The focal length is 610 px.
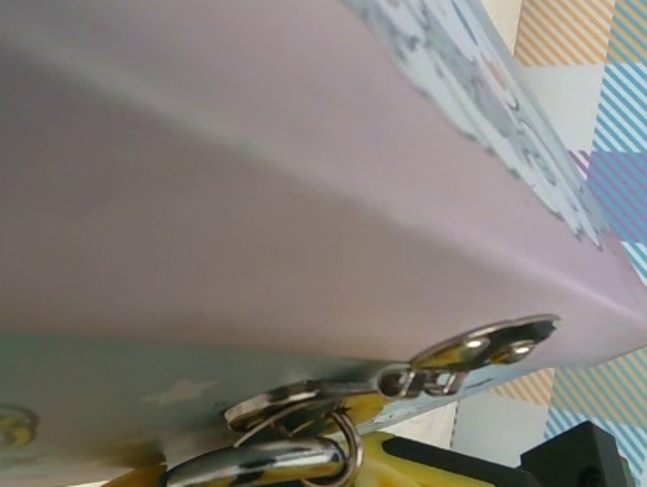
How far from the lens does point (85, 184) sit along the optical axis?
0.037 meters

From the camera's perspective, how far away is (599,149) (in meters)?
0.650

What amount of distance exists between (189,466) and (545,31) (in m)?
0.710

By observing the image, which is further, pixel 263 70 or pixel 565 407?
pixel 565 407

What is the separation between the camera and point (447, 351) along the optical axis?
8.1 cm

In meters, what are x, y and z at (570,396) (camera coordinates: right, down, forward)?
(0.248, 0.155, 0.637)

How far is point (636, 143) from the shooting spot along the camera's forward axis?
0.637 meters

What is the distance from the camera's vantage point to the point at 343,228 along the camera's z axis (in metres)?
0.050

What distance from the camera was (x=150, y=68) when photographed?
3.5cm

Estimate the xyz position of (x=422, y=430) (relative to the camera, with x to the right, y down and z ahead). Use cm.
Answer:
(8.3, 15.9, 52.0)

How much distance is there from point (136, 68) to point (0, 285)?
0.73 inches

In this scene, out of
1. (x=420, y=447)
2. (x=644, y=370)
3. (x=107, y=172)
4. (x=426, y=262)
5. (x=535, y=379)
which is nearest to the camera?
(x=107, y=172)

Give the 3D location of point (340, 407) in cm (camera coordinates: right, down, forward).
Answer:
(0.2, 2.1, 7.7)

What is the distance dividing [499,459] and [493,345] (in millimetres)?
637

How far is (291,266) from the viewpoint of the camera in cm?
5.2

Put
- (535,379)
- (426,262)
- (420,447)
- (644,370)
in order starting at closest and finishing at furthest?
1. (426,262)
2. (420,447)
3. (644,370)
4. (535,379)

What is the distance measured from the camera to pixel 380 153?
0.051m

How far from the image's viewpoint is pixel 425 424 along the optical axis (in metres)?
0.527

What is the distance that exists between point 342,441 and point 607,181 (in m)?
0.636

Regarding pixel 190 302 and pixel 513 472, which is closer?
pixel 190 302

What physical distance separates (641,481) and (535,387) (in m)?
0.124

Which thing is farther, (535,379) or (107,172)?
(535,379)
